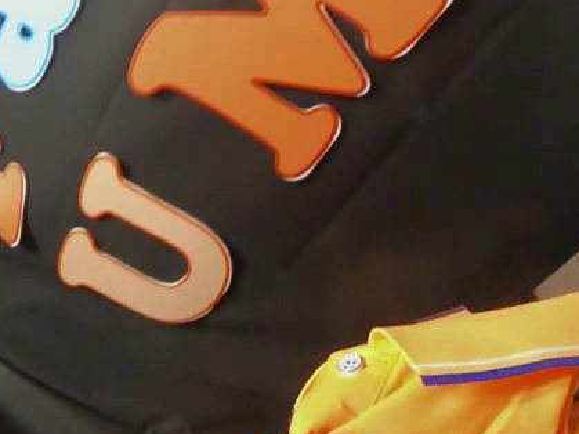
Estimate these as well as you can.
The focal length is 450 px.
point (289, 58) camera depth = 0.538 meters.
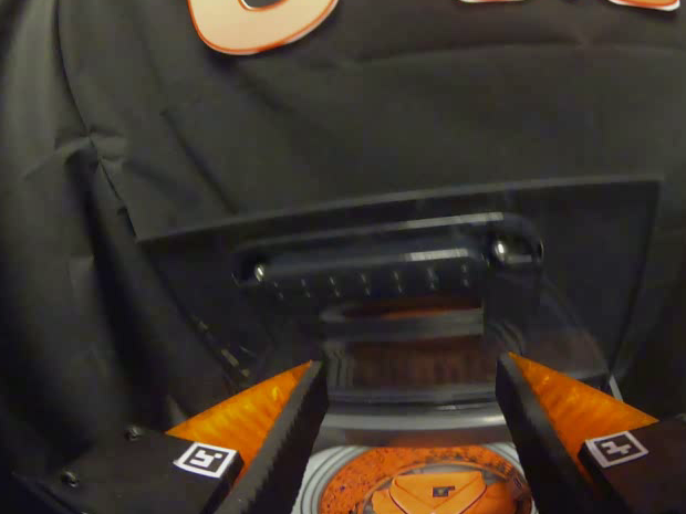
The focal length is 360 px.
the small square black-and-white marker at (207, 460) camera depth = 0.075 meters.
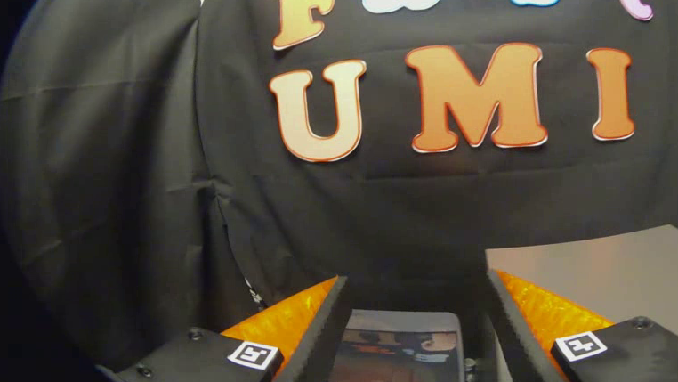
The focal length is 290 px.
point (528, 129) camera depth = 0.623 meters.
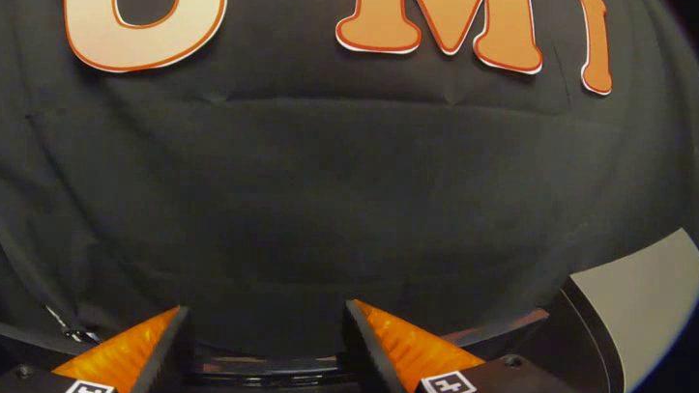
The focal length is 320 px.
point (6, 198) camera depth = 0.345 meters.
